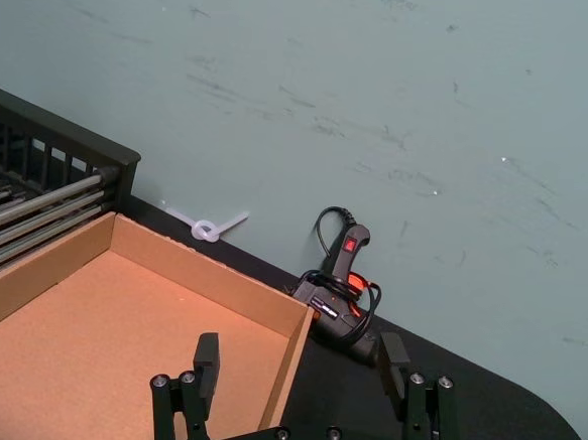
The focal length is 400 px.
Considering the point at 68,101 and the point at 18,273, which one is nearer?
the point at 18,273

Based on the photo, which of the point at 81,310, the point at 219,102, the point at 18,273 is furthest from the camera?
the point at 219,102

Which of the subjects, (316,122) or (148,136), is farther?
(148,136)

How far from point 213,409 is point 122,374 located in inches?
2.59

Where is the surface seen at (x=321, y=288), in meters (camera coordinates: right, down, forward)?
(0.024, 0.062, 0.360)

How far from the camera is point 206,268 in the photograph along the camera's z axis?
13.73 inches

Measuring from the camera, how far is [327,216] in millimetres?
410

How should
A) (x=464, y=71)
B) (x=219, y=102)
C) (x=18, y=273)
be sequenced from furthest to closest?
(x=219, y=102) > (x=464, y=71) > (x=18, y=273)

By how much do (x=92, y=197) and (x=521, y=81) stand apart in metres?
0.365

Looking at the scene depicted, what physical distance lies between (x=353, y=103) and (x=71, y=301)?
11.43 inches

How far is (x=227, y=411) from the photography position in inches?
10.52

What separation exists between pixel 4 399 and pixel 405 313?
13.83 inches

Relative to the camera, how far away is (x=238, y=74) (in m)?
0.387

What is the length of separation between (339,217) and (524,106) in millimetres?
188

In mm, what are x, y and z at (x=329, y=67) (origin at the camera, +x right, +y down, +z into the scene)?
(32, -138, 362)

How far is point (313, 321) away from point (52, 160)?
302mm

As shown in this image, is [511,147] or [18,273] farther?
[511,147]

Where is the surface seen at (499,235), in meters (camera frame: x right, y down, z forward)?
(0.191, 0.014, 0.371)

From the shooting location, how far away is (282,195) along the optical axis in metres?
0.416

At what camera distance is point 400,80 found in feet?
1.146

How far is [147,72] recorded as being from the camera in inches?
16.32

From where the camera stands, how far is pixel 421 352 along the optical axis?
0.406m

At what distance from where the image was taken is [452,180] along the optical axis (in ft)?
1.201
